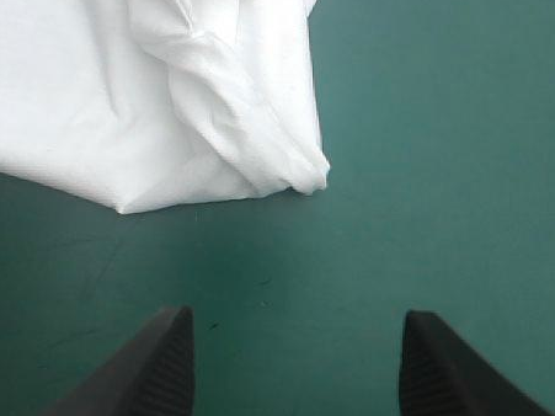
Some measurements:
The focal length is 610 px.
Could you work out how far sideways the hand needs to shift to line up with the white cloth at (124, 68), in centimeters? For the white cloth at (124, 68): 8.3 centimeters left.
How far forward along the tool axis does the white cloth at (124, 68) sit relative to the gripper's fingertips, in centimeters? Approx. 19.6 centimeters.
